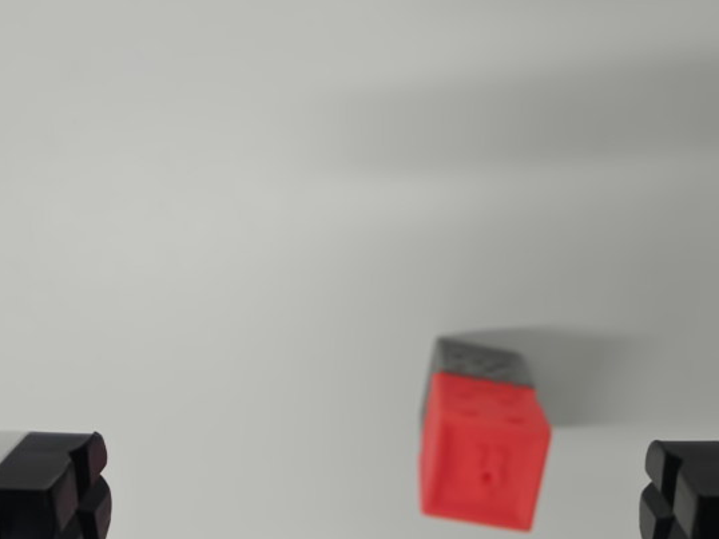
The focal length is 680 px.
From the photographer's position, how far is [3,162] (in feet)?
1.357

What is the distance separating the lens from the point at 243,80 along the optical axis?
394 millimetres

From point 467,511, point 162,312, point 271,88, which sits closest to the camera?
point 467,511

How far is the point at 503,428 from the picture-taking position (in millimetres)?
314

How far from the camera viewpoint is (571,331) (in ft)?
1.339

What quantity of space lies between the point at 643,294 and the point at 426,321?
13.0cm

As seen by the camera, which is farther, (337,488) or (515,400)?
(337,488)

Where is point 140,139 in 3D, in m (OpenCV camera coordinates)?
(-0.128, -0.076, 0.405)

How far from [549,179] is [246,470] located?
0.264 meters

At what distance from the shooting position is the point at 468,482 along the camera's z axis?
320 mm

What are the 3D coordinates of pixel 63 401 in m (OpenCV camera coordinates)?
(-0.188, 0.084, 0.442)

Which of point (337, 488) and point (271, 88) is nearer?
point (271, 88)

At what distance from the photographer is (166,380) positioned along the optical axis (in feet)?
1.423

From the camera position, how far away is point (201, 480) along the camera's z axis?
0.446 m

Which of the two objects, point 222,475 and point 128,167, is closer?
point 128,167

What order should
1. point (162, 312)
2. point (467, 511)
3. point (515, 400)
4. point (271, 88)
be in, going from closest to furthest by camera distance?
point (467, 511) → point (515, 400) → point (271, 88) → point (162, 312)

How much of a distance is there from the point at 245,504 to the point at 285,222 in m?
0.189

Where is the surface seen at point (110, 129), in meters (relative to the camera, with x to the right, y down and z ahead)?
(-0.145, -0.082, 0.405)

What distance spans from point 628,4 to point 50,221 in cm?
35.6

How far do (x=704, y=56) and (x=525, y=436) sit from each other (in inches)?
9.20

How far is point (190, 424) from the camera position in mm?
439

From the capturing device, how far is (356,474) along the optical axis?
0.438 metres

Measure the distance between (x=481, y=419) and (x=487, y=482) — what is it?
31 mm
